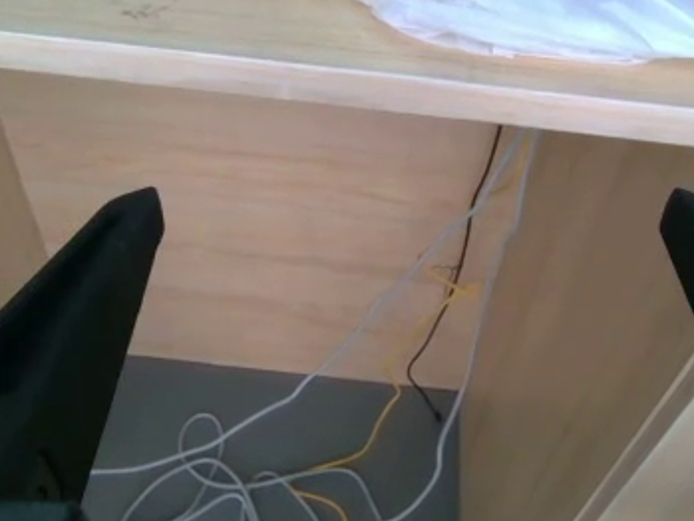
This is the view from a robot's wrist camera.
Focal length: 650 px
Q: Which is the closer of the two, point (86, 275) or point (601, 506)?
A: point (86, 275)
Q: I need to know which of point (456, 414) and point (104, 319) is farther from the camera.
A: point (456, 414)
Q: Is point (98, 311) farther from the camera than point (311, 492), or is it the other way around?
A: point (311, 492)
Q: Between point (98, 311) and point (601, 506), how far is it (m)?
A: 0.55
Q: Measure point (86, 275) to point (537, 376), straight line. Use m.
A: 0.70
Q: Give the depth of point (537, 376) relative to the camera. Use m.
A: 0.74
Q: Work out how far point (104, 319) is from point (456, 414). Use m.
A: 1.14
